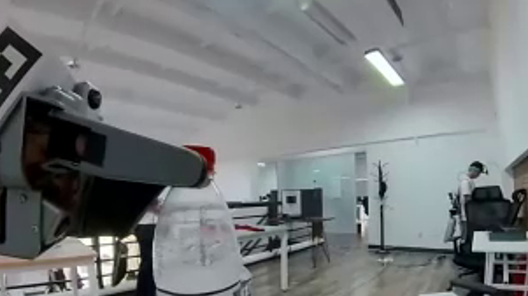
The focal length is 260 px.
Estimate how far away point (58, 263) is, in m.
1.365
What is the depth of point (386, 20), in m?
2.260
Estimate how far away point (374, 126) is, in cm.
498.4
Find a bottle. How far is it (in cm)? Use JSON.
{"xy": [200, 268], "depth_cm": 17.6}
